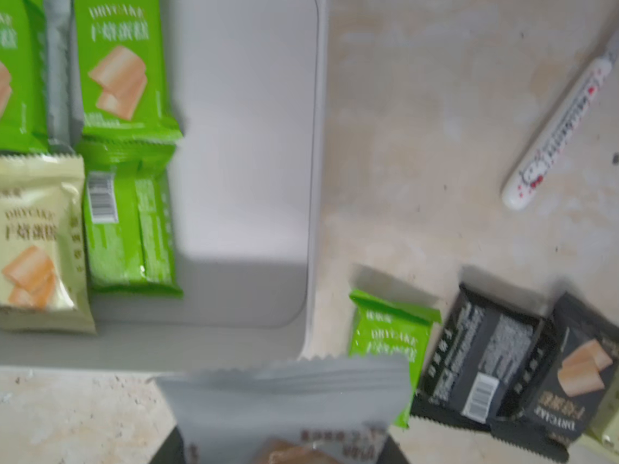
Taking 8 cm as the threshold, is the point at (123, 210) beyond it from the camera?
Yes.

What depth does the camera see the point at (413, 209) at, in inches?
8.5

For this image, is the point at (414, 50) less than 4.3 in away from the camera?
No.

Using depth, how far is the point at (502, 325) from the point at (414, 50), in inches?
5.9

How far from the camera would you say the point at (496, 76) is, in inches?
8.0

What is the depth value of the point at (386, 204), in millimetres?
214

